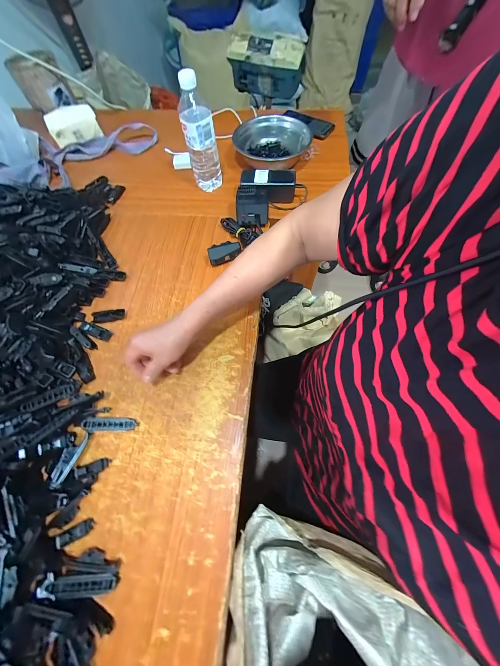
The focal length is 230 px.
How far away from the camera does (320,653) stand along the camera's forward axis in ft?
1.33

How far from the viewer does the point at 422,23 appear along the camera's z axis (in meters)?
0.45

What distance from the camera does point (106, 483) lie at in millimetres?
353

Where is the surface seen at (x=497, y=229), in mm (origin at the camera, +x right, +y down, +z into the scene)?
(141, -59, 133)

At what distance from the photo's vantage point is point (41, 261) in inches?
18.31

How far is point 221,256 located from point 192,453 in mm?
372

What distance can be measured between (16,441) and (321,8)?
2899 mm

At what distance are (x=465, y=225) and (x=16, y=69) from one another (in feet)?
3.59

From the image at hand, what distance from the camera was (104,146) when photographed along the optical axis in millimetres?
689

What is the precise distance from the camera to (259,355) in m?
0.85

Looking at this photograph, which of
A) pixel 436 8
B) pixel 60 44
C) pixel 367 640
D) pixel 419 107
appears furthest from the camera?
pixel 60 44

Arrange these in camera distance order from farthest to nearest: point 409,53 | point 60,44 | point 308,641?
1. point 60,44
2. point 409,53
3. point 308,641

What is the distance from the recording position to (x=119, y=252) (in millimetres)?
536

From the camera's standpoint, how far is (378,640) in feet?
0.86

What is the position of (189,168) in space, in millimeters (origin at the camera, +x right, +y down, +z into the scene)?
(-165, -449, 634)

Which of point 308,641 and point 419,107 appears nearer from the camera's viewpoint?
point 308,641

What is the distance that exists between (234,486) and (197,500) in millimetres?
57

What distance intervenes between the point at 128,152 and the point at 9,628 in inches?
38.52

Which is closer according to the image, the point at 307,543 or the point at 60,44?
the point at 307,543

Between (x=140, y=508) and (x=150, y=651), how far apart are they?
145 mm

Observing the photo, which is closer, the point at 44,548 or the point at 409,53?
the point at 44,548

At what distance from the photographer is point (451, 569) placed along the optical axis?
172mm

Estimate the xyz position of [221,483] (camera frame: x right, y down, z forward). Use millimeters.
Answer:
(-42, 223, 346)
